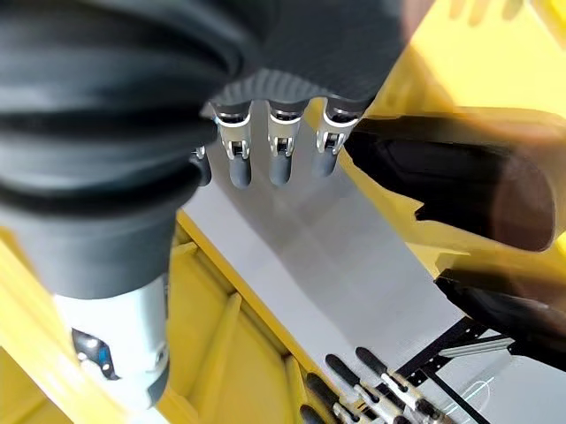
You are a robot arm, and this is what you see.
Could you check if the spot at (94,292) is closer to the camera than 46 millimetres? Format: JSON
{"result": false}
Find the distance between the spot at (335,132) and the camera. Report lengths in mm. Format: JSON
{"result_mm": 141}
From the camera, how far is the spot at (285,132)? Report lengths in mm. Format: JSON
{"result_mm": 150}
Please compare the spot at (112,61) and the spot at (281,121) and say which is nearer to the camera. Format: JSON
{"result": "spot at (112,61)"}
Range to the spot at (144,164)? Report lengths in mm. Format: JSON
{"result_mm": 53}
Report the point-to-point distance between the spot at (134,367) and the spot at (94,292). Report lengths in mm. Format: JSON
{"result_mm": 27}
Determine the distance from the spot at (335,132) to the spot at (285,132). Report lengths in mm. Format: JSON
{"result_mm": 27}
